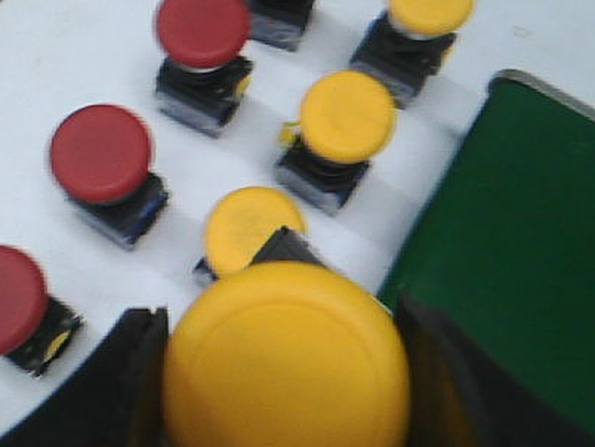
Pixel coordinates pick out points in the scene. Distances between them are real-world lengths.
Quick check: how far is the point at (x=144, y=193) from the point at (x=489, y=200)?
14cm

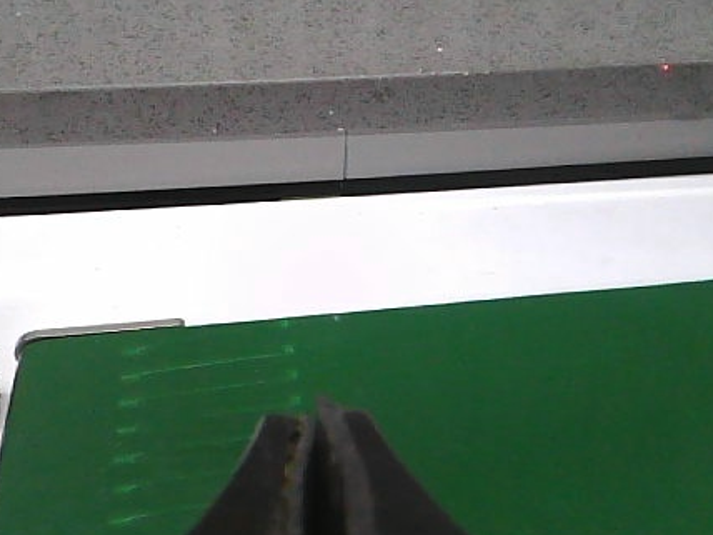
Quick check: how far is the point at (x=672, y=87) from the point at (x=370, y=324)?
31cm

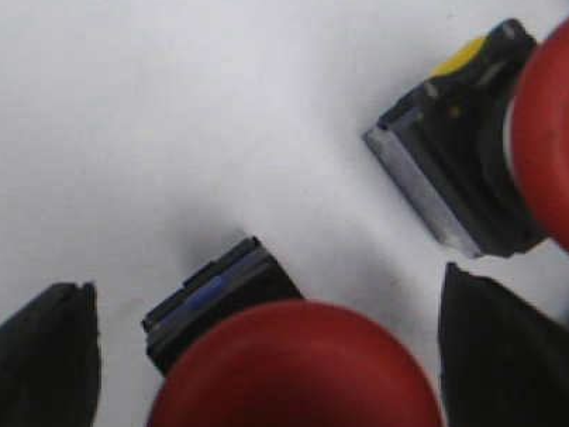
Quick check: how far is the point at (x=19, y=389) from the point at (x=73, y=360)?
2cm

